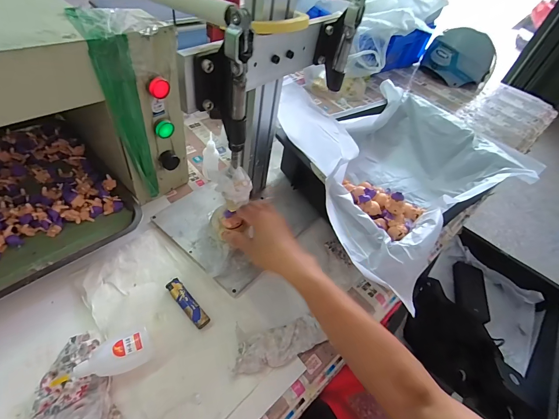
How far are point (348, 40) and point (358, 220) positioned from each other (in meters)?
0.261

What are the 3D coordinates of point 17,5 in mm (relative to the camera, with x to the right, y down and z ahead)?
(-314, -245, 348)

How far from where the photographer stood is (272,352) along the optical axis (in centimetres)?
39.0

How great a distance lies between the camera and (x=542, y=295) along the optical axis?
72.5 cm

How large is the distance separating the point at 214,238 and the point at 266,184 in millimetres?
184

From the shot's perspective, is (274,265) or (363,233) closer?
(274,265)

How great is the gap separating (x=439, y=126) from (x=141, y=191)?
0.666 meters

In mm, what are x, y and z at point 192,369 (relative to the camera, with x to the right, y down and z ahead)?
(-110, 201, 377)

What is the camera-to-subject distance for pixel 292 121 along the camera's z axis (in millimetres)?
480

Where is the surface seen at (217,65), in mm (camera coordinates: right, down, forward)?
(-61, -141, 284)

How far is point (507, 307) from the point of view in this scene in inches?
29.83

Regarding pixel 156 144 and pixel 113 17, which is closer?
pixel 113 17

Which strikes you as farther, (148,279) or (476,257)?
(476,257)

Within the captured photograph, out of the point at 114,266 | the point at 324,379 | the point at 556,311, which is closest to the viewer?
the point at 324,379

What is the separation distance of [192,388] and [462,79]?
1.190m

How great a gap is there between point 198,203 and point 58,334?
0.264m

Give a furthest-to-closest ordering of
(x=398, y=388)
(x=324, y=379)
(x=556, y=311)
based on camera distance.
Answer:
(x=556, y=311) → (x=324, y=379) → (x=398, y=388)

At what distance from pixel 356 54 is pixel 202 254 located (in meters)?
0.707

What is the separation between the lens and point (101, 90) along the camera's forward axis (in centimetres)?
35.6

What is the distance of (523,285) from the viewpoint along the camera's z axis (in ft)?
2.478

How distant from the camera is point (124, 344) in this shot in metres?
0.355

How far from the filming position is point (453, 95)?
1.007m

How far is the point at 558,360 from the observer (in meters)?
0.599
